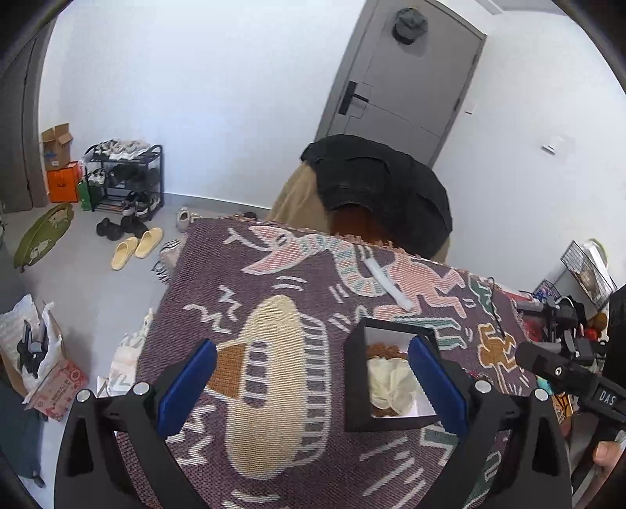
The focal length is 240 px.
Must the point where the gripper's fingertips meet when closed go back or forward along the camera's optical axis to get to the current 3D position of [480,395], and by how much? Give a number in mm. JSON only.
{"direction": "back", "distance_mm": 72}

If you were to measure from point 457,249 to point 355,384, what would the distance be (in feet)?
4.38

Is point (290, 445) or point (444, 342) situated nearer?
point (290, 445)

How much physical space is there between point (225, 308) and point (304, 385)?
0.433 ft

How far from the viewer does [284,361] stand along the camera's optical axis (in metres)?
0.25

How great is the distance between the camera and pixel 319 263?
0.39 m

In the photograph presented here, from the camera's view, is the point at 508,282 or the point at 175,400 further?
the point at 508,282

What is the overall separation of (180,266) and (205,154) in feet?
4.74

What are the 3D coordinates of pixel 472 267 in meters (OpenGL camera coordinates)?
(0.878, 0.006, -1.121)

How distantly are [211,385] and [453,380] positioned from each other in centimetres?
21.8

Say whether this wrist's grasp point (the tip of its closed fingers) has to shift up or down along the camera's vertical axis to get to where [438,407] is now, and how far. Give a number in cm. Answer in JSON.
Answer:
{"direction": "down", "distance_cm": 2.1}

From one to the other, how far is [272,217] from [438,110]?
1.49 m

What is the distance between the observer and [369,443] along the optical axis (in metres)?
0.20

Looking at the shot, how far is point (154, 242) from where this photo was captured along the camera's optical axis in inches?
47.84

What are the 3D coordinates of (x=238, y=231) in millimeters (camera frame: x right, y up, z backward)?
(-120, 60, -371)

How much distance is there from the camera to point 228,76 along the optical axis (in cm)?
104.2

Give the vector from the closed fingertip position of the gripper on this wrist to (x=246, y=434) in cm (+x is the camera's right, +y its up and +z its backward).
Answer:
(-6.3, -12.1, -5.1)

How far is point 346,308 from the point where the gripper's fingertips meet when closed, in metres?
0.21

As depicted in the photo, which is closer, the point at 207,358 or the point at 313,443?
the point at 207,358

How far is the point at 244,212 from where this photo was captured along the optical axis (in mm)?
1686

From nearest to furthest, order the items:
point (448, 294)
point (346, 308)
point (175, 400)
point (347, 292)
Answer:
point (175, 400) < point (346, 308) < point (347, 292) < point (448, 294)

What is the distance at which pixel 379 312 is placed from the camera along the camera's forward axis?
0.35 m

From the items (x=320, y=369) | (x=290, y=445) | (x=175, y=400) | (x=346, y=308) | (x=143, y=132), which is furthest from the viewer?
(x=143, y=132)

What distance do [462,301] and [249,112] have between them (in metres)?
1.49

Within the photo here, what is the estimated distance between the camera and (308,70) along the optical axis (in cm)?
107.5

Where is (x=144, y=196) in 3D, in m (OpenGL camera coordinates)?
(-1.150, 0.491, -1.294)

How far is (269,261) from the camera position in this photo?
1.187 ft
